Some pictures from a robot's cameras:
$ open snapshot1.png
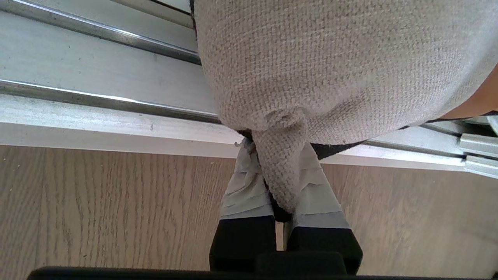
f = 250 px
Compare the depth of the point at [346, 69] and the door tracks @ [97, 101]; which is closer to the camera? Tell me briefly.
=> The point at [346, 69].
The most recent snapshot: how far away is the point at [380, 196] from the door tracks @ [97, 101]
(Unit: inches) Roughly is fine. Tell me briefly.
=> approx 22 inches
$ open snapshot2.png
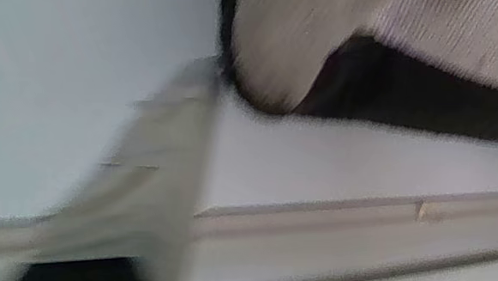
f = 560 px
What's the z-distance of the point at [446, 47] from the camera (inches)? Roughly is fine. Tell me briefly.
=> It's 7 inches away.
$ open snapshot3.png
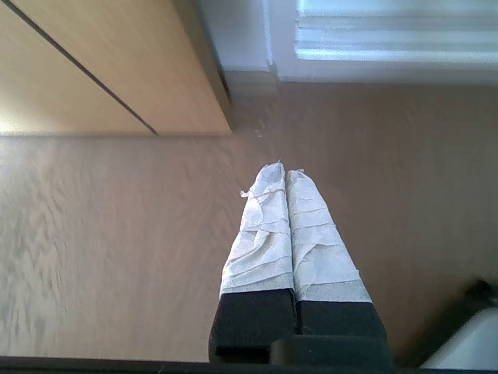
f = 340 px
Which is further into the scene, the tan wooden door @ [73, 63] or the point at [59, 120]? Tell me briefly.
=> My answer is the point at [59, 120].
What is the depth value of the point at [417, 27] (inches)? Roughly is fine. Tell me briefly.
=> It's about 25 inches away.
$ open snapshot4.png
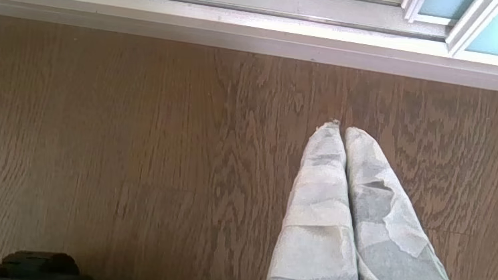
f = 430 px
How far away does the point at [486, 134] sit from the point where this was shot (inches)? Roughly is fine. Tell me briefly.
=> Estimated at 23 inches.
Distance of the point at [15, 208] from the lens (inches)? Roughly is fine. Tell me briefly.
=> Roughly 26 inches from the viewpoint.
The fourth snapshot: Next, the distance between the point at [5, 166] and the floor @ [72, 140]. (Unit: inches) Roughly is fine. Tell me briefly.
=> roughly 4 inches
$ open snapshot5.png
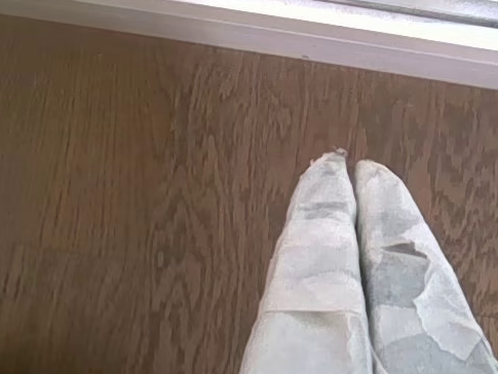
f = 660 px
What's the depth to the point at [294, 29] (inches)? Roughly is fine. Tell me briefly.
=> It's roughly 24 inches from the lens.
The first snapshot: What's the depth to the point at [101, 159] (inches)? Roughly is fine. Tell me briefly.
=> Approximately 10 inches.
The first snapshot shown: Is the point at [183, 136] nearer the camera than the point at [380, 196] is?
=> yes
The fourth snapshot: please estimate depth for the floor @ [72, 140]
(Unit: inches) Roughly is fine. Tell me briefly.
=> The floor @ [72, 140] sits about 26 inches away.
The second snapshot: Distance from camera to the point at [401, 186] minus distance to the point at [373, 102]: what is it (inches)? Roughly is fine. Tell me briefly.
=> 3 inches behind.
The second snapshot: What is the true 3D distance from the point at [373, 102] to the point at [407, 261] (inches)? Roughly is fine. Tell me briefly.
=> roughly 5 inches
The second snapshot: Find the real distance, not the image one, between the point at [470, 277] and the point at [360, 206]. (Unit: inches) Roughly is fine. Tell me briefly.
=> Around 3 inches.
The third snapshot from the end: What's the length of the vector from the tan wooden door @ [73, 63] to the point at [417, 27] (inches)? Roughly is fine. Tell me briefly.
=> Around 23 inches, point to point.
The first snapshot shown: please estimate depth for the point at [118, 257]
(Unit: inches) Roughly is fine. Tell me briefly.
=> 11 inches or so.
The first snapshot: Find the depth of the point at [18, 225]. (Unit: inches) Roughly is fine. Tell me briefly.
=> It's roughly 9 inches from the lens.
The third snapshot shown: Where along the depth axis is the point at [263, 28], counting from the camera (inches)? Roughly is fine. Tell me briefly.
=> It's 21 inches away.
